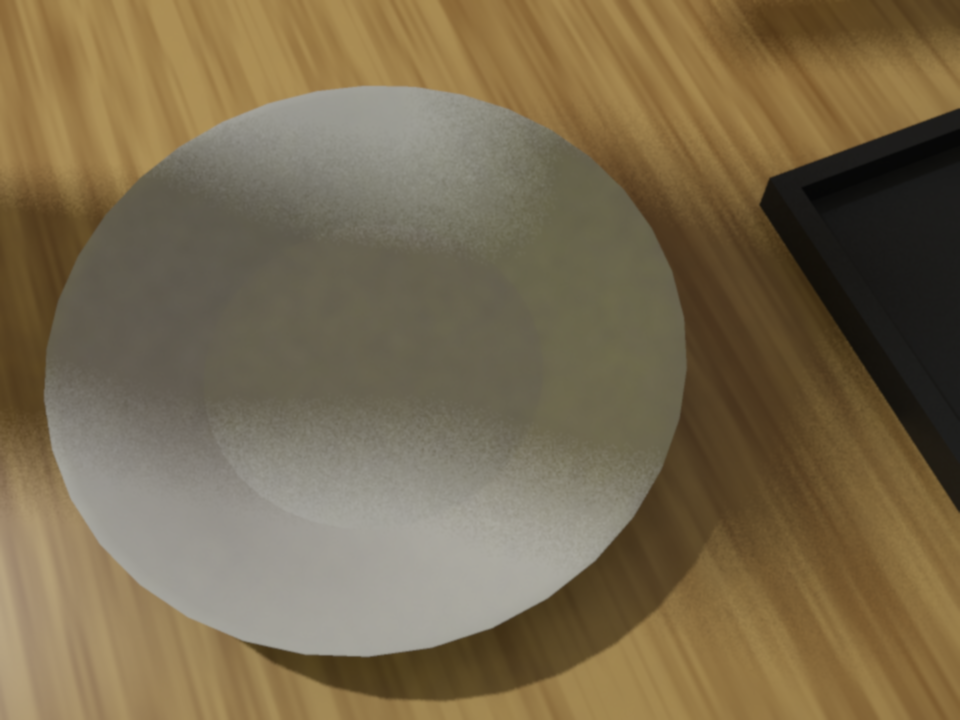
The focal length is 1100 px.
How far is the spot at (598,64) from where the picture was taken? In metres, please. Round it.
0.35
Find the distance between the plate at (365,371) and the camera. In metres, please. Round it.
0.30
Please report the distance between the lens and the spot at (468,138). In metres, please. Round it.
0.32
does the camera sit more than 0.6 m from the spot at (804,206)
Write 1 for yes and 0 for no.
0
